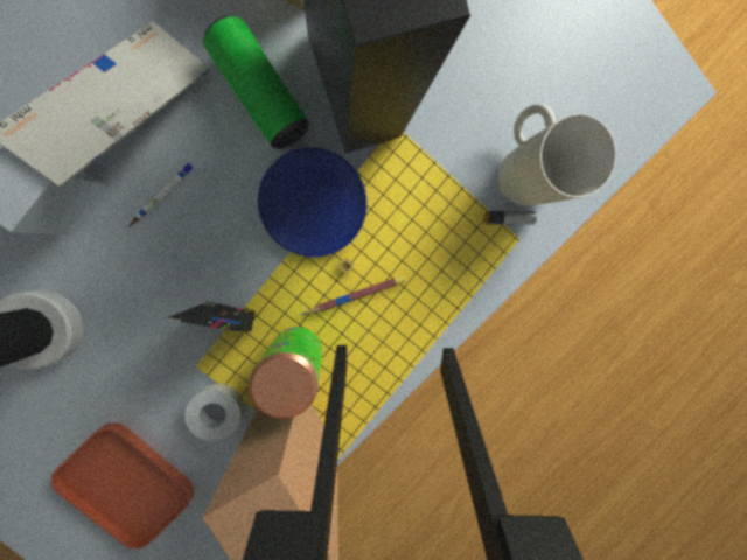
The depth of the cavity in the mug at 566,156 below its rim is 10.4 cm.
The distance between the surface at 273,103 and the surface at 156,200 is 18.3 cm.
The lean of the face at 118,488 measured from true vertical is 90 degrees.
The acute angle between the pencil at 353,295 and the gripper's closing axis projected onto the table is 20 degrees.
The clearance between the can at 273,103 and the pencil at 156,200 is 9.4 cm.
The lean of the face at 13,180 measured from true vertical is 90 degrees.
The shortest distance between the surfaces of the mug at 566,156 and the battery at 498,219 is 0.8 cm.
